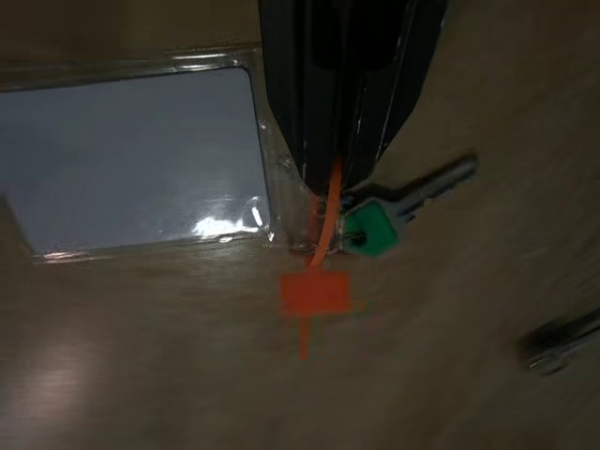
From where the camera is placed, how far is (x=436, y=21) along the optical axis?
0.062m

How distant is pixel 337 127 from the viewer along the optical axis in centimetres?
7.7

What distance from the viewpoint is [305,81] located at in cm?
6.9

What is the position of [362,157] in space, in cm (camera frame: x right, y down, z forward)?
(1.4, -1.7, 8.4)

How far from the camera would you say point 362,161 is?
0.086 metres

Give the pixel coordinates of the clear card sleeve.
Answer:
(132, 159)

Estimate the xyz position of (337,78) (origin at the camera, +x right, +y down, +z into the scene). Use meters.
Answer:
(0.007, -0.028, 0.068)

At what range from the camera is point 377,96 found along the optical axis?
70 mm

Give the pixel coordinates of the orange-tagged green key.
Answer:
(370, 230)

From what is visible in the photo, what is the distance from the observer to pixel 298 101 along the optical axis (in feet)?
0.240

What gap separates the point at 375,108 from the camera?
7.2 cm

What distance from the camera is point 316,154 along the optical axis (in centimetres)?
8.5
